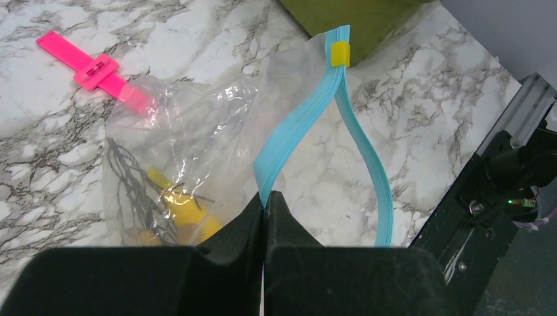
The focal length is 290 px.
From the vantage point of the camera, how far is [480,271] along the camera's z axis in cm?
41.5

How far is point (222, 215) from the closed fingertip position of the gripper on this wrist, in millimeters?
198

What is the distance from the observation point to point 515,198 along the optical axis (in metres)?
0.463

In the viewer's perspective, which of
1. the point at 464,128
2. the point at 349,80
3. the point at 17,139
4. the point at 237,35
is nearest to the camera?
the point at 17,139

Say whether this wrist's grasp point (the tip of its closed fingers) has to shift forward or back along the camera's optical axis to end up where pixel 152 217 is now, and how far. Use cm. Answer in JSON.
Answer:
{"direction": "forward", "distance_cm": 16.4}

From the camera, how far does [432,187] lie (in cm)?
44.5

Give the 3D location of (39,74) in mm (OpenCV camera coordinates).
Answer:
(-288, -103, 335)

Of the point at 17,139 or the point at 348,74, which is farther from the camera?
the point at 348,74

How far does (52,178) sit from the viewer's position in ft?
1.002

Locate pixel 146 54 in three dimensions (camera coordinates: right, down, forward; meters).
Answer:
(-0.182, -0.144, 0.381)

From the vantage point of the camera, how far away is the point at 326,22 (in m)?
0.408

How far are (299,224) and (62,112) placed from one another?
1.179ft

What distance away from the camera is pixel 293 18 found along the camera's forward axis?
0.476 m

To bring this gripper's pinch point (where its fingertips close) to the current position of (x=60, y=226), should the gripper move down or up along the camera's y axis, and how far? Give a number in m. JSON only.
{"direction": "down", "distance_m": 0.049}

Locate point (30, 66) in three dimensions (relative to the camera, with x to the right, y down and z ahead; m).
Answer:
(-0.299, -0.113, 0.336)

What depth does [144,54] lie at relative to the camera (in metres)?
0.381

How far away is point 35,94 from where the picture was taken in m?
0.328

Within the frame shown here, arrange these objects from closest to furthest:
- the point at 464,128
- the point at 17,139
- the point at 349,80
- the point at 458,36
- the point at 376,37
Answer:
the point at 17,139 < the point at 376,37 < the point at 349,80 < the point at 464,128 < the point at 458,36

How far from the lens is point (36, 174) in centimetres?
30.3

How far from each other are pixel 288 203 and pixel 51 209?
263 mm

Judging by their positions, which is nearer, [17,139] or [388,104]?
[17,139]

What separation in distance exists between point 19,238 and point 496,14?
0.868 meters

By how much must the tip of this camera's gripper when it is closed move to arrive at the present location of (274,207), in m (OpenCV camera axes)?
(0.004, 0.000, -0.033)

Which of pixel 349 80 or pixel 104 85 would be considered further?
pixel 349 80

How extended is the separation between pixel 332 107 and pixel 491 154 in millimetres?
304

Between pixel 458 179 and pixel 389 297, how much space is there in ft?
1.700

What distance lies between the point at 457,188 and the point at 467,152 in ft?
0.256
